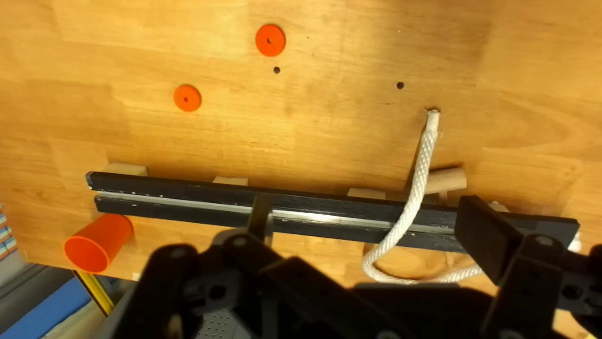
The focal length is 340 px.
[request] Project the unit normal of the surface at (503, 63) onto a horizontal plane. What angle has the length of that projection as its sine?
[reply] roughly 0 degrees
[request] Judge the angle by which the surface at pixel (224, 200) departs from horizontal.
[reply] roughly 4 degrees
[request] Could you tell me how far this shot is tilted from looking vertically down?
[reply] roughly 29 degrees
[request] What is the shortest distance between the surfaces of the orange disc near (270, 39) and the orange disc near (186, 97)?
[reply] roughly 10.9 cm
